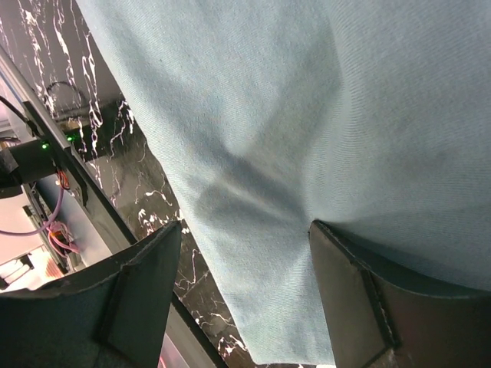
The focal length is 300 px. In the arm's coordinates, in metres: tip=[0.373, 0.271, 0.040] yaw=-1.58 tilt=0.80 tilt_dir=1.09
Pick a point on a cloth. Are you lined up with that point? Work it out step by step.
Cloth: pixel (287, 114)
Where the gripper would land if it went straight down: (252, 221)
Gap right in the image ≈ 0.014 m
Gap up in the image ≈ 0.057 m
Image right, in the arm's axes = (cos(yaw), sin(yaw)) = (cos(-1.58), sin(-1.58)) = (-0.009, -1.000)
Image up, in the arm's axes = (-sin(yaw), cos(yaw)) = (1.000, -0.009)
Move = gap right · image right + gap up · image up = 0.014 · (-0.009, -1.000) + 0.057 · (1.000, -0.009) = (0.057, -0.015) m
New position = tip + move = (0.373, 0.271) + (0.057, -0.015) = (0.430, 0.256) m
Distance to move = √(0.057² + (-0.015)²) = 0.059 m
Lined up (within 0.02 m)? 0.059 ≥ 0.02, so no
